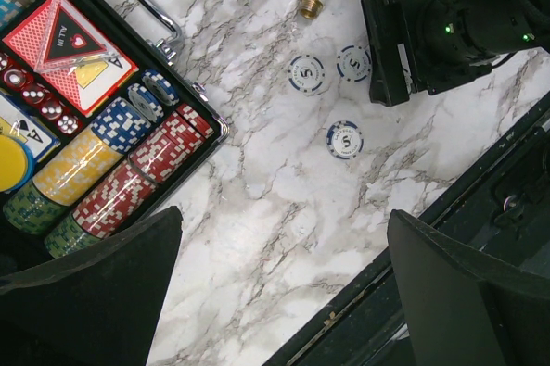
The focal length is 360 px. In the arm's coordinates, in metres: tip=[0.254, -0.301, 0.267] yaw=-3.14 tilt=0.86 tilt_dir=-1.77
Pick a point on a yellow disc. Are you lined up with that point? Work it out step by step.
Yellow disc: pixel (13, 168)
Going straight down, the gripper lands at: (242, 181)
Gap right in the picture ≈ -0.200 m
Gap up in the picture ≈ 0.017 m
Picture right, in the arm's axes = (cos(yaw), sin(yaw)) = (cos(-3.14), sin(-3.14)) = (-1.000, -0.002)
Picture up, in the arm's axes = (-sin(yaw), cos(yaw)) = (0.002, -1.000)
Move = gap right * picture right + gap up * picture up = -0.200 * (-1.000, -0.002) + 0.017 * (0.002, -1.000) = (0.200, -0.017) m
New position = tip + move = (0.254, -0.301) + (0.200, -0.017) = (0.454, -0.318) m
Length of the move = sqrt(0.200^2 + (-0.017)^2) = 0.201 m
Lined up (within 0.02 m)? 0.201 >= 0.02, so no
